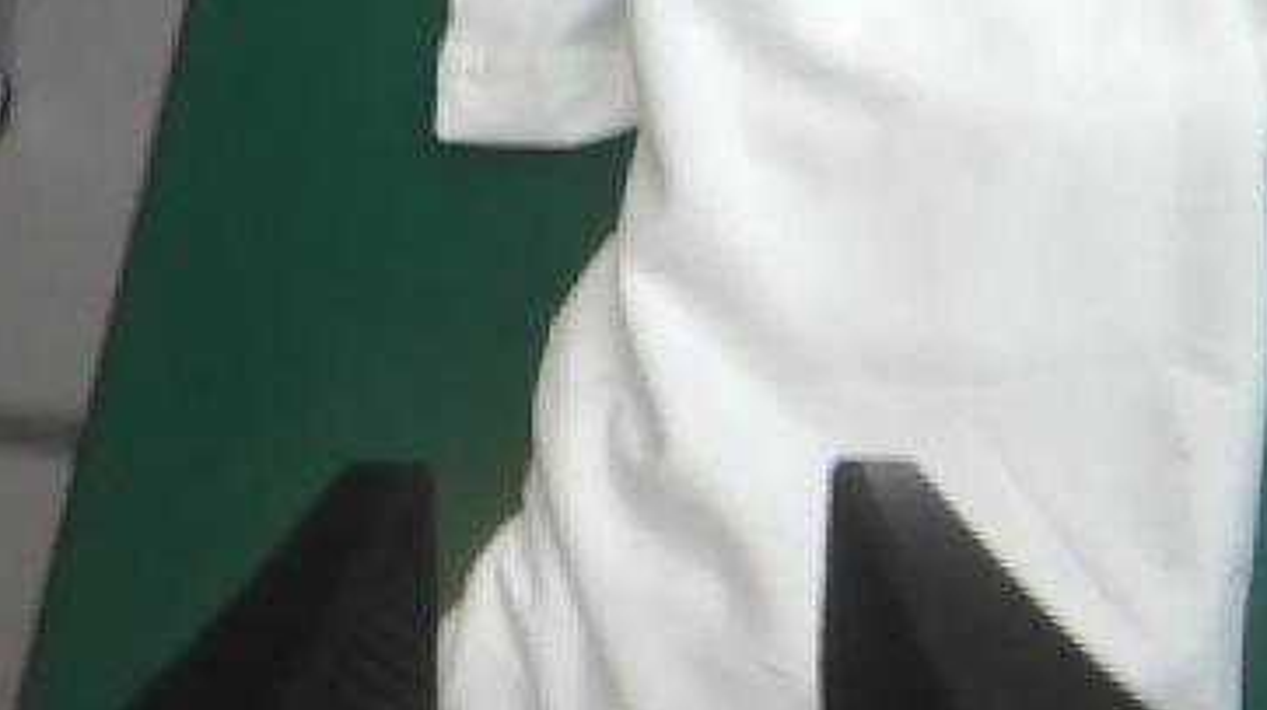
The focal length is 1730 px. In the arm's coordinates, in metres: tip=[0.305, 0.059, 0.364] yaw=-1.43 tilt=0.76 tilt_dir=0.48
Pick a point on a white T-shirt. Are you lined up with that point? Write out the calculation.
White T-shirt: at (988, 75)
Going straight down, the gripper lands at: (1039, 684)
Offset right in the picture ≈ 0.007 m, ignoring height (the point only appears left of the landing spot because of the viewpoint)
Offset up in the picture ≈ 0.125 m
Picture right, in the arm's axes = (cos(yaw), sin(yaw)) = (cos(-1.43), sin(-1.43)) = (0.140, -0.990)
Picture up, in the arm's axes = (-sin(yaw), cos(yaw)) = (0.990, 0.140)
Move = offset right · picture right + offset up · picture up = 0.007 · (0.140, -0.990) + 0.125 · (0.990, 0.140) = (0.125, 0.011) m
New position = tip + move = (0.305, 0.059) + (0.125, 0.011) = (0.430, 0.070) m
Distance to move = √(0.125² + 0.011²) = 0.125 m
Lined up (within 0.02 m)? 0.125 ≥ 0.02, so no
